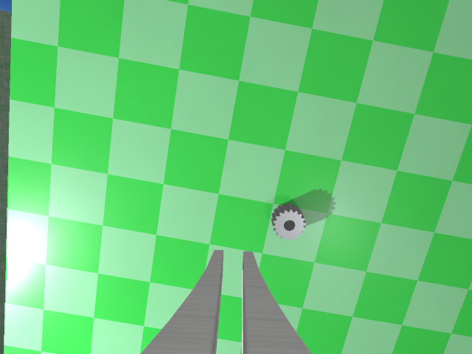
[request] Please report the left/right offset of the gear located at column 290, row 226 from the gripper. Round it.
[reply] Right 4 cm.
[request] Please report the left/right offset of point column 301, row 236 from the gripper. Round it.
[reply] Right 5 cm.
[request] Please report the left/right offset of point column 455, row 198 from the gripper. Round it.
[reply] Right 17 cm.
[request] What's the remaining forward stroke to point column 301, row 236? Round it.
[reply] About 17 cm.
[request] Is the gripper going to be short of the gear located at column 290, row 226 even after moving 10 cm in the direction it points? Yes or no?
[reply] Yes.
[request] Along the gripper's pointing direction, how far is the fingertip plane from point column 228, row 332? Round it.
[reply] About 17 cm.
